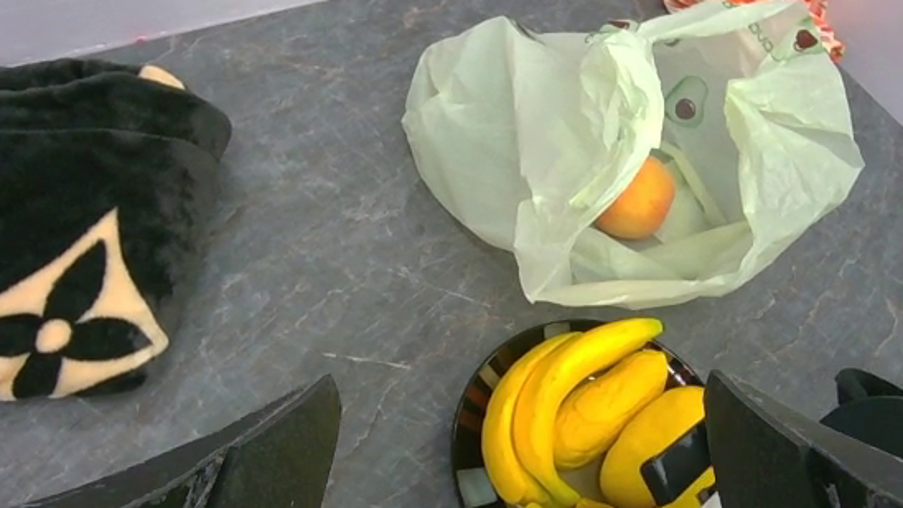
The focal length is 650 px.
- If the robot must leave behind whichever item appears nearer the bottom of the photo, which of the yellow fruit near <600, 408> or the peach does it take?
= the peach
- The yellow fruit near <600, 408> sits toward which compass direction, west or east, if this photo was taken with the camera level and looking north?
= east
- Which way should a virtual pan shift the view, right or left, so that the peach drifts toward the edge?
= left
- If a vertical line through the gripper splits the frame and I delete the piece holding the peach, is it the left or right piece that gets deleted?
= right
